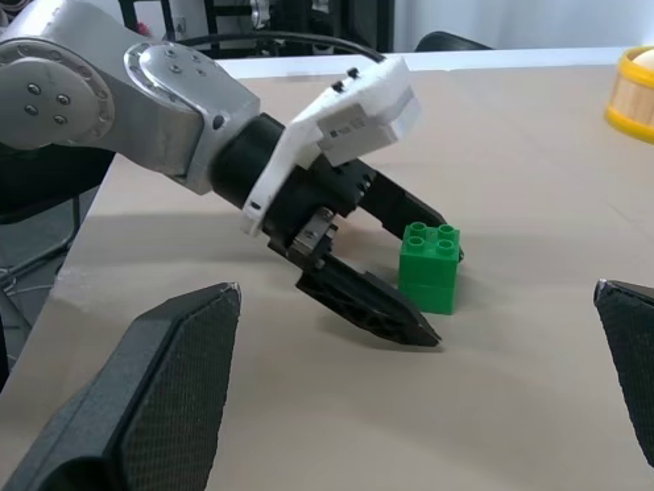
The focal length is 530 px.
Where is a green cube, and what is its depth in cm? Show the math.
Position in the image: (430, 255)
Edges: (399, 264), (457, 270)
Apparent span = sqrt((457 - 399)**2 + (270 - 264)**2) = 58 px
True span ~ 2.9 cm
Depth = focal length * true span / apparent span = 530 * 2.9 / 58 = 26.5 cm
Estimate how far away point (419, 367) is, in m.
0.248
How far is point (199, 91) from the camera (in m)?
0.244
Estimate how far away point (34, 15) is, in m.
0.226
